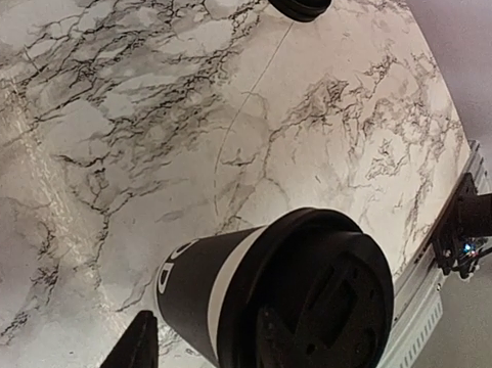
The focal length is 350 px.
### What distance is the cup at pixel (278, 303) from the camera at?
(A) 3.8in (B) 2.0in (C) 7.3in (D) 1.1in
(A)

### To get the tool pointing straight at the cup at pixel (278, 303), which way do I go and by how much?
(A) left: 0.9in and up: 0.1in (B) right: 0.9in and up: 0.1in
(B)

